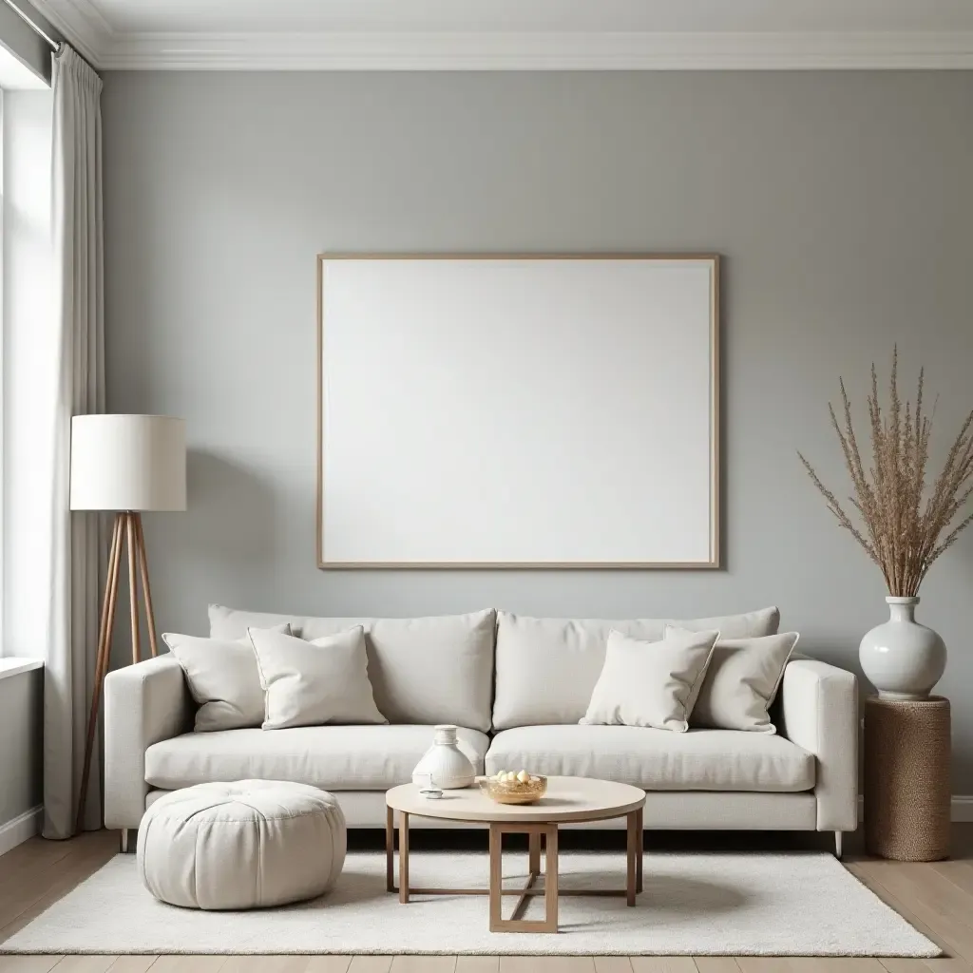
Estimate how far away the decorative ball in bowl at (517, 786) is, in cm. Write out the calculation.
Opposite edges: (479, 786), (545, 786)
Actual size ≈ 19.3 cm
Apparent size = 545 - 479 = 66 px
Focal length ≈ 1200 px
Depth = focal length × actual size / apparent size = 1200 × 19.3 / 66 = 350.9 cm
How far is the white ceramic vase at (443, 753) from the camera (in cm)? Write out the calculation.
Opposite edges: (411, 774), (475, 774)
Actual size ≈ 19.7 cm
Apparent size = 475 - 411 = 64 px
Depth = focal length × actual size / apparent size = 1200 × 19.7 / 64 = 369.4 cm
